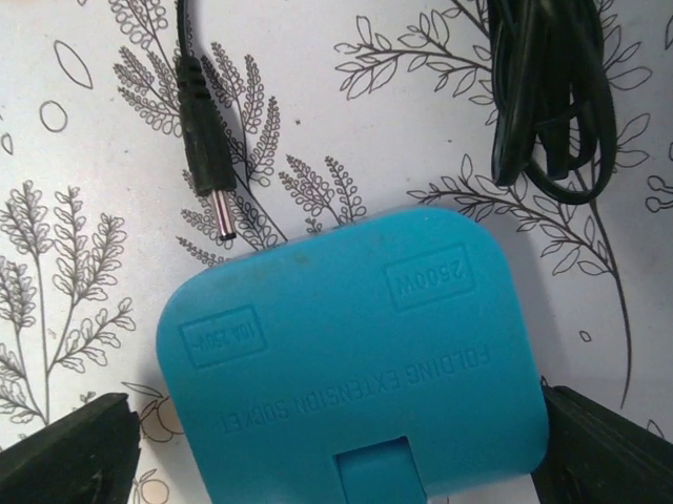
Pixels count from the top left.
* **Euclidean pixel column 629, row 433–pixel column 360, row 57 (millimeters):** 80
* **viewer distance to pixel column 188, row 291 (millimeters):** 80
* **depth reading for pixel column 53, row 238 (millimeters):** 96
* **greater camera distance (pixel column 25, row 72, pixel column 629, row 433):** pixel column 25, row 72
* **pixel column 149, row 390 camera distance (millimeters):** 99
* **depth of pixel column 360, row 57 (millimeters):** 88
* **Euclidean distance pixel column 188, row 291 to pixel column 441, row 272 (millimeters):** 45
